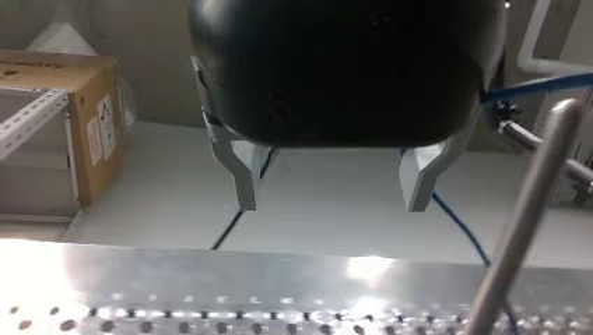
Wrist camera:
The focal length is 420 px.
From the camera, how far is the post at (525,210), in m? around 0.170 m
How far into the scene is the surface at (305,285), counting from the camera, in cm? around 28.2 cm
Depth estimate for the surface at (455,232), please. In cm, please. around 168.9 cm
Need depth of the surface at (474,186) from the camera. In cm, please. around 215.6 cm
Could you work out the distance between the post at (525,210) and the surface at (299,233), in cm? around 136.1 cm
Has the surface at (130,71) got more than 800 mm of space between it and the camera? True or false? true
